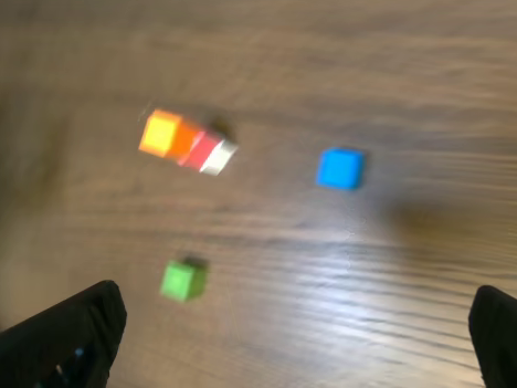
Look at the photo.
Input: Would the green cube at (183,275) need to move right or left in this photo to end up aligned with the gripper?
(a) left (b) right
Output: b
Input: To reach the blue cube at (341,160) in this image, which way should the green cube at (183,275) go vertically?
(a) up (b) down
Output: a
Input: Would translating the blue cube at (341,160) in the image's +x direction increase its horizontal distance from the gripper?
(a) Yes (b) No
Output: a
